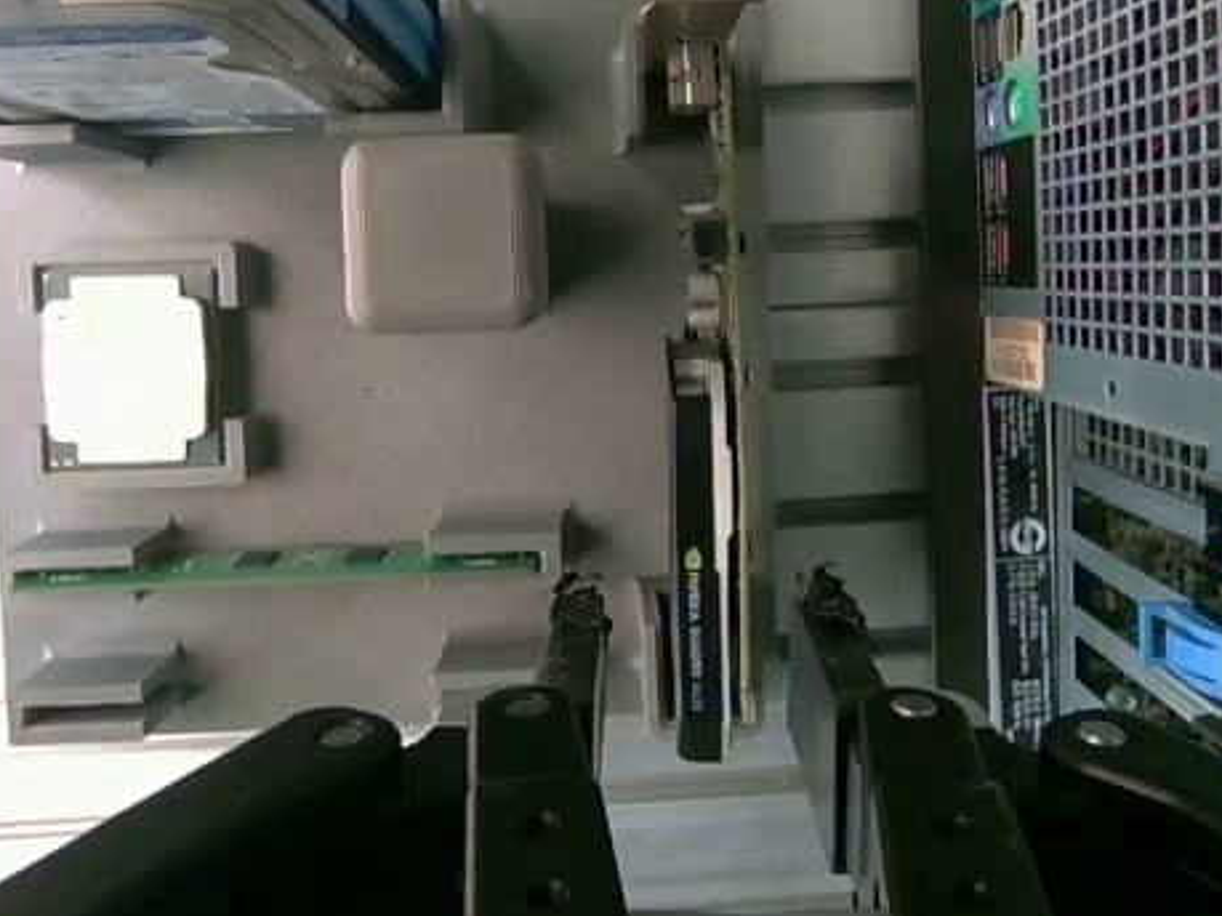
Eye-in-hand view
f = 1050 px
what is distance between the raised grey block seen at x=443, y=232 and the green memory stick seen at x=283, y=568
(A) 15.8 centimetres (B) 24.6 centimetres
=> A
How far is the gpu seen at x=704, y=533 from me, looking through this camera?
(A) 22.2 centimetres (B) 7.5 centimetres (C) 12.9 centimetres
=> A
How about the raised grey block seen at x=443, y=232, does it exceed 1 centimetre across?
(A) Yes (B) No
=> A
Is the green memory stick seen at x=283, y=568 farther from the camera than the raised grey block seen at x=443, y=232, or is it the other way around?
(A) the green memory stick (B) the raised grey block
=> A
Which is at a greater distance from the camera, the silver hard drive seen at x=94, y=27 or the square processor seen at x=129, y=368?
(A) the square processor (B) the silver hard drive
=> A
